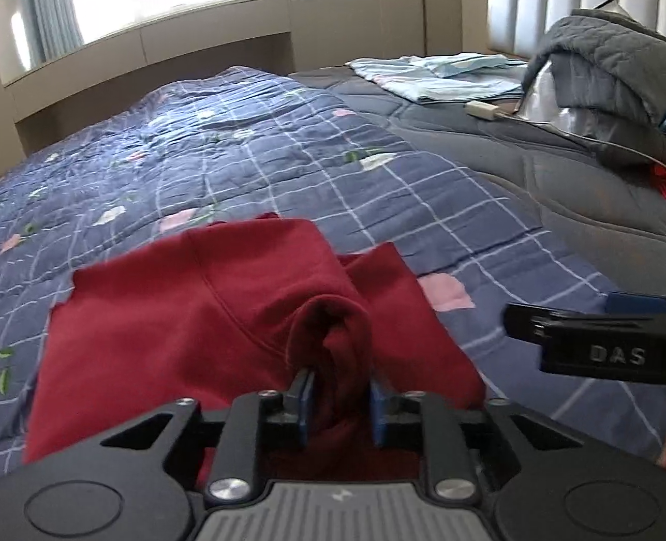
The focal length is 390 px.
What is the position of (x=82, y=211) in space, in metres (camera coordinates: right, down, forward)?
(-0.395, -0.097, 0.508)

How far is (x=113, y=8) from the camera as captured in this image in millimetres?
1481

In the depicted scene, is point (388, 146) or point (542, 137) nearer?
point (388, 146)

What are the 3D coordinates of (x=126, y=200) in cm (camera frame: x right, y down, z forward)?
(-29.8, -10.3, 49.2)

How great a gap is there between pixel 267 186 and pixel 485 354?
32.1 cm

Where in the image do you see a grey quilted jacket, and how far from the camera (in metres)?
[623, 61], 0.410 metres

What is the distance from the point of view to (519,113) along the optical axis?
0.683 meters

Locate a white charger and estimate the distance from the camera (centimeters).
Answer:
(481, 110), 69.4 centimeters

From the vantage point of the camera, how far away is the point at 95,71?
51.26 inches

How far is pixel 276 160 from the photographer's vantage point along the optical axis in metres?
0.498

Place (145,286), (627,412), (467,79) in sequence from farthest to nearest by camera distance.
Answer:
(467,79) → (145,286) → (627,412)

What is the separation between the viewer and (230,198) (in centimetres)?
43.4

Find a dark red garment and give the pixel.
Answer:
(194, 319)

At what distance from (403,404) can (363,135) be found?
49.0cm

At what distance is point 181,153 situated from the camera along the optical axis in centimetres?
58.9

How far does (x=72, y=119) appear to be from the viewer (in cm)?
151.6

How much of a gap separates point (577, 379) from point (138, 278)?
305mm

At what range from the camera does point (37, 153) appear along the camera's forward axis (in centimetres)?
95.2

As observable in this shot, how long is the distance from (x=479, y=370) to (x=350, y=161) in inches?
13.15

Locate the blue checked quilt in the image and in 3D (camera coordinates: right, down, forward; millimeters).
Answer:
(235,159), at (-140, -160, 527)

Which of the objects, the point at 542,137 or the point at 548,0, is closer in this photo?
the point at 542,137
